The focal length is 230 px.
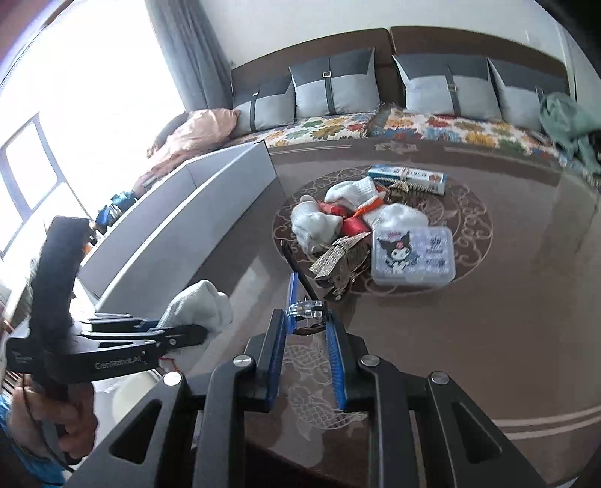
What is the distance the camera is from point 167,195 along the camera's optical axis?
57.2cm

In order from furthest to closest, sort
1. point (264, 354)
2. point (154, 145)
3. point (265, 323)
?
point (154, 145) → point (265, 323) → point (264, 354)

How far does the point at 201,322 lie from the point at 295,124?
4.564ft

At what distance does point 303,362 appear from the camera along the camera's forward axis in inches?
8.44

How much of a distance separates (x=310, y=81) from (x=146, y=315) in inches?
58.89

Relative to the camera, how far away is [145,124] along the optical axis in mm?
1344

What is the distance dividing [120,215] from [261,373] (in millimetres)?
1118

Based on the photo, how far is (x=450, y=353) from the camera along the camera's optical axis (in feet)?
0.569

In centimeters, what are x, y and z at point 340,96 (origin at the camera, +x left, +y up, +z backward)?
(-21.7, 95.1, -110.8)

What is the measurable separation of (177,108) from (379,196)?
2066mm

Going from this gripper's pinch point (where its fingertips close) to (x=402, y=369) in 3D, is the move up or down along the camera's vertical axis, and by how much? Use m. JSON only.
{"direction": "down", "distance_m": 0.066}

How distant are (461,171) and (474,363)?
386 mm

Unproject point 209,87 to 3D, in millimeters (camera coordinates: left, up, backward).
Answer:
(789, 1421, -1416)

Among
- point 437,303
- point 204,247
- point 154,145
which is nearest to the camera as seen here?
point 437,303

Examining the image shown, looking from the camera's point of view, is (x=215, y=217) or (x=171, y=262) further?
(x=215, y=217)

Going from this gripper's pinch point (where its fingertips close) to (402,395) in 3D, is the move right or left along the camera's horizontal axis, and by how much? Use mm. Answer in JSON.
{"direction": "right", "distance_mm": 29}

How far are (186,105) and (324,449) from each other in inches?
85.18

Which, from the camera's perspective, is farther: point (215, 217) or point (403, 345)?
point (215, 217)

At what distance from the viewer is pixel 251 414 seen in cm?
18.5

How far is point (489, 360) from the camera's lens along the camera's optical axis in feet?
0.495

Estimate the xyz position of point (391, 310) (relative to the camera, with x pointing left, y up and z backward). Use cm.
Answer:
(-9.2, -5.6, -22.7)

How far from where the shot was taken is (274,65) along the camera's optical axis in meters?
1.242

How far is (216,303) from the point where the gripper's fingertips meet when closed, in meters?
0.094

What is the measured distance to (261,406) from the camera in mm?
63

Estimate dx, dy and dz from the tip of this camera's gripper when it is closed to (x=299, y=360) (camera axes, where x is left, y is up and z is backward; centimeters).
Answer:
(0.5, -6.7, -8.7)

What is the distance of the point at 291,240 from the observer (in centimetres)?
35.3
